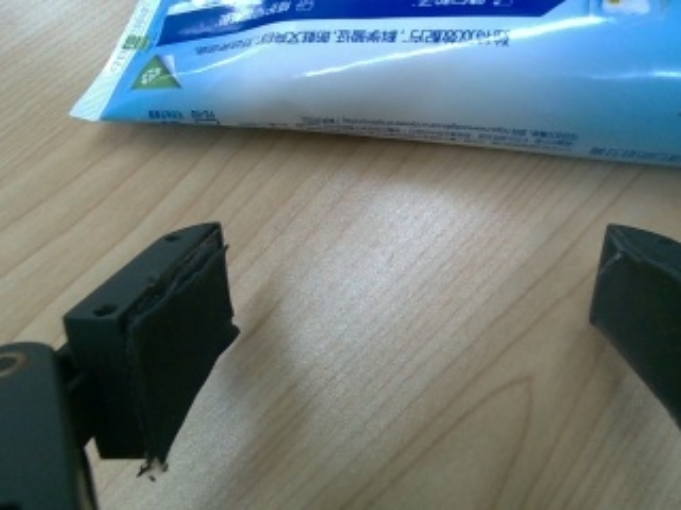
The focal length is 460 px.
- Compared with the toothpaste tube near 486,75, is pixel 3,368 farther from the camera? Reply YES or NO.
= NO
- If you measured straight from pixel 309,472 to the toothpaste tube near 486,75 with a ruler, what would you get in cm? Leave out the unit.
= 9.5
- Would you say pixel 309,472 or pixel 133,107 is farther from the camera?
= pixel 133,107
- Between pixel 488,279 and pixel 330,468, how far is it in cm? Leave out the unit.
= 5.7
